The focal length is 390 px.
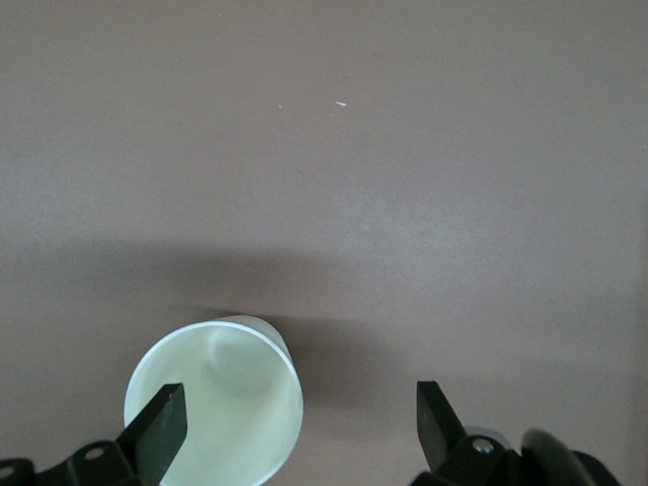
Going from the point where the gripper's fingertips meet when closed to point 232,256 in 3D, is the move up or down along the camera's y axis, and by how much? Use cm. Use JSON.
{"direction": "up", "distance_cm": 5.2}

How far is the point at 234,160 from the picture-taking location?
24.9 cm

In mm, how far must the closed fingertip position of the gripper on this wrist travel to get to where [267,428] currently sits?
52

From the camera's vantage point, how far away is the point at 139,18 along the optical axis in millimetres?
251

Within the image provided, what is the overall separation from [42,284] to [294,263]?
0.160m

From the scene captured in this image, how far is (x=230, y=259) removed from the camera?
24.7 centimetres

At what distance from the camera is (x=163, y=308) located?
24.6 centimetres

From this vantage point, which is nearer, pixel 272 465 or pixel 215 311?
pixel 272 465

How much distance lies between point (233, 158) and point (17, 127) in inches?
5.48

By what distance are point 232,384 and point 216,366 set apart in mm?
15

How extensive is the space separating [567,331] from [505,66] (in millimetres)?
177

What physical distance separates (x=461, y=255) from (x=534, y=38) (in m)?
0.151

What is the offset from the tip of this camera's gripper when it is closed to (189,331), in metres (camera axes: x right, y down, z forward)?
(-0.057, -0.017, 0.030)

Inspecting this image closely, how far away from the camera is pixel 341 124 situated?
9.88 inches

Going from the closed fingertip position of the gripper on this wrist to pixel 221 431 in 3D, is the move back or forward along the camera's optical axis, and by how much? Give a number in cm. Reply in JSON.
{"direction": "forward", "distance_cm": 3.8}

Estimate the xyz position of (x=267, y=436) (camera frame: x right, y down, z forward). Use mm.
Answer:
(-29, 94, 190)

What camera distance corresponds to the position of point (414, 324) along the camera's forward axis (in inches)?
9.77

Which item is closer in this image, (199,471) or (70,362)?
(199,471)

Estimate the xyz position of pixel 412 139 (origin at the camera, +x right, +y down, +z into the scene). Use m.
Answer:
(0.055, -0.068, 0.251)

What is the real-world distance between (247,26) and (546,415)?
0.315 meters

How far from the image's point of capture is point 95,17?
9.86 inches

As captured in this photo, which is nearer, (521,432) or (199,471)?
(199,471)

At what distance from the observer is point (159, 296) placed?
246 millimetres

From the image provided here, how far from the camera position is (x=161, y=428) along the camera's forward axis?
0.127m

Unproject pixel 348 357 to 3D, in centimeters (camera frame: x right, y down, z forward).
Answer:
(1.4, 7.1, 24.7)
